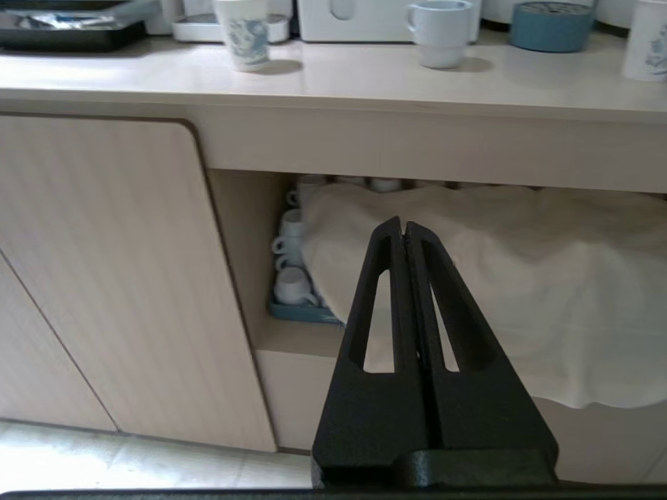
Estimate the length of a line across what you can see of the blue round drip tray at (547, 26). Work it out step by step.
Real size ~ 11.6 cm
Endpoints: (511, 25), (592, 29)
Apparent size = sqrt((592 - 511)**2 + (29 - 25)**2) = 81 px
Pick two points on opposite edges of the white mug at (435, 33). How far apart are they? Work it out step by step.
Real size ~ 7.6 cm
Endpoints: (411, 33), (469, 33)
Apparent size = 469 - 411 = 58 px
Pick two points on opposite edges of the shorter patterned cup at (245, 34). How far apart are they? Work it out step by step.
Real size ~ 5.8 cm
Endpoints: (223, 35), (268, 33)
Apparent size = sqrt((268 - 223)**2 + (35 - 33)**2) = 45 px
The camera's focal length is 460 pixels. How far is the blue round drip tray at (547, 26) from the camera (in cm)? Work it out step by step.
Depth = focal length * real size / apparent size = 460 * 11.6 / 81 = 65.9 cm
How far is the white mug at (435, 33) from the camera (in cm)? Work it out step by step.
Depth = focal length * real size / apparent size = 460 * 7.6 / 58 = 60.3 cm
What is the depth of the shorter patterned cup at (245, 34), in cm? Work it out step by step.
Depth = focal length * real size / apparent size = 460 * 5.8 / 45 = 59.3 cm
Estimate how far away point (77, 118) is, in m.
0.599
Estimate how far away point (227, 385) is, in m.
0.932
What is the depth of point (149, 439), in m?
1.153
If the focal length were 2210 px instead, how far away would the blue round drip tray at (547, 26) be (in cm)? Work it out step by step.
Depth = focal length * real size / apparent size = 2210 * 11.6 / 81 = 316.5 cm
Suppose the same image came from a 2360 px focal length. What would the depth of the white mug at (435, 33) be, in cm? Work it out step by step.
Depth = focal length * real size / apparent size = 2360 * 7.6 / 58 = 309.2 cm
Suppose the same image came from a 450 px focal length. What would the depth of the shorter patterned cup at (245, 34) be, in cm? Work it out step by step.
Depth = focal length * real size / apparent size = 450 * 5.8 / 45 = 58.0 cm
